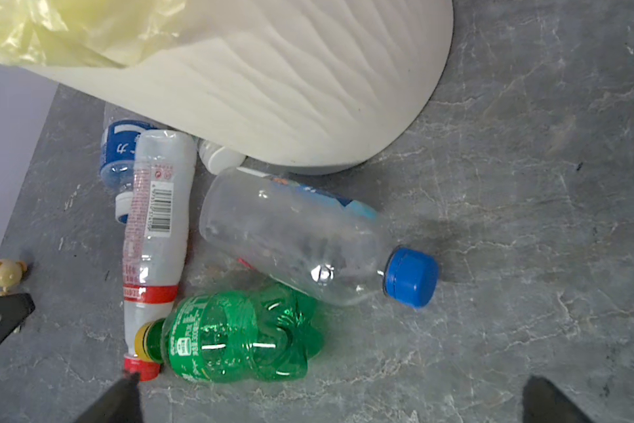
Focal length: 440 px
(1) If the image were wrongly displayed as its mirror image, which way would one look from the blue cap at (413, 268) to find the barcode, right or left?
Solution: Right
(2) If a grayscale depth render shows close things white and distant things black, which would be blacker, the red cap at (151, 372) or the blue cap at (413, 268)?
Solution: The red cap
(3) With only the camera's flash lighting them and equally reflective surfaces, which should I tell someone will look dimmer, the blue cap at (413, 268) or the barcode?
Solution: The barcode
(4) If a scanner moves across this frame left to right, which of the blue cap at (413, 268) or the barcode gets scanned earlier?
Solution: The barcode
